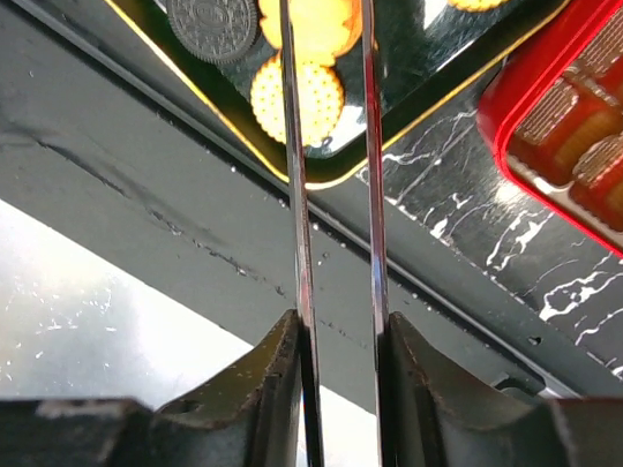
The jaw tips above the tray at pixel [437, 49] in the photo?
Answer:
no
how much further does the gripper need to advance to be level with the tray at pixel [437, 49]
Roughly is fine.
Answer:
approx. 15 centimetres
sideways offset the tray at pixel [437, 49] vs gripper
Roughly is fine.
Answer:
right: 5 centimetres
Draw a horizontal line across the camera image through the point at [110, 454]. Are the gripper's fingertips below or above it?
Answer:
above
